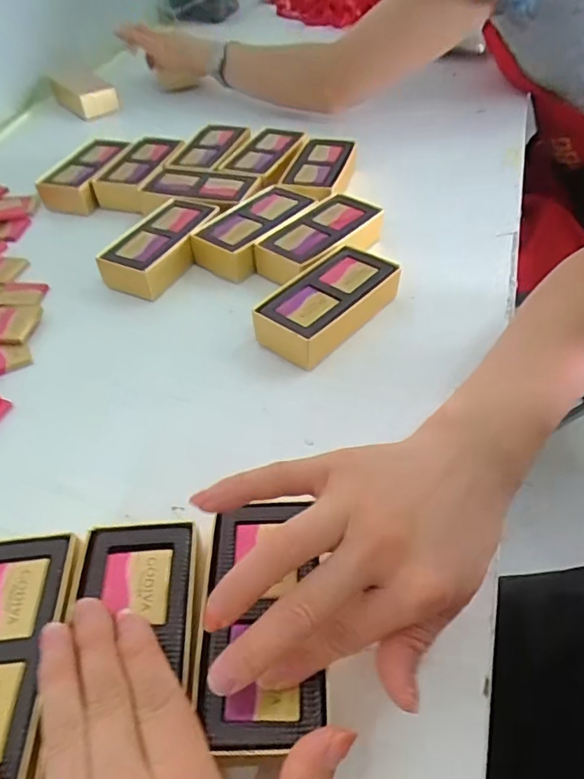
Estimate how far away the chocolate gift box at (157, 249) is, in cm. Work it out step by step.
Edge pixels: (111, 289), (214, 206)
Physical size ≈ 12.1 cm
Size in the image = √((214 - 111)² + (289 - 206)²) = 132 px
Focal length ≈ 540 px
Distance from the camera = focal length × physical size / size in the image = 540 × 12.1 / 132 = 49.5 cm
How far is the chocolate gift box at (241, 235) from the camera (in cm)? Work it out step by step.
Edge pixels: (281, 186), (208, 271)
Physical size ≈ 10.5 cm
Size in the image = √((281 - 208)² + (271 - 186)²) = 112 px
Distance from the camera = focal length × physical size / size in the image = 540 × 10.5 / 112 = 50.6 cm
